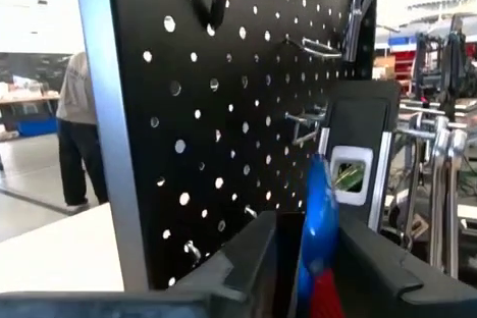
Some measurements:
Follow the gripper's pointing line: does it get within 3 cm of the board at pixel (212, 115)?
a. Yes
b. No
b. No
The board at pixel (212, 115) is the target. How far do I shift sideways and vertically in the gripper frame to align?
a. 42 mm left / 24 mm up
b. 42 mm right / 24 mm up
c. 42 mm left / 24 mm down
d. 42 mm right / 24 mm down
a. 42 mm left / 24 mm up
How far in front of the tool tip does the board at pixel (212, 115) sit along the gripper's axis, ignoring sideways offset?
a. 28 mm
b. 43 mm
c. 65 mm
c. 65 mm
